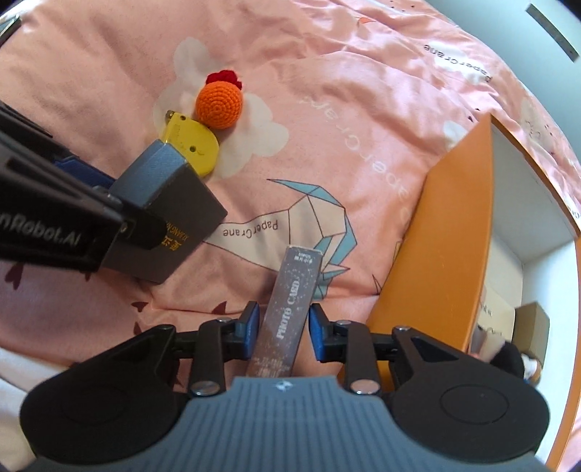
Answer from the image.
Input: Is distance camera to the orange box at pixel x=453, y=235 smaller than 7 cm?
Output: No.
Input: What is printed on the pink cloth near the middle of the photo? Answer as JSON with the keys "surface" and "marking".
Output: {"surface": "pink cloth", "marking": "a geometric bird-like shape in white and blue"}
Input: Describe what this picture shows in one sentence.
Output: Two black robot grippers, each with a grey object, are over a pink printed cloth with an orange and a yellow toy on it and an open orange box on the right.
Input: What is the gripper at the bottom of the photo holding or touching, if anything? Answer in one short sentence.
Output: It has a narrow, speckled grey object between its fingers.
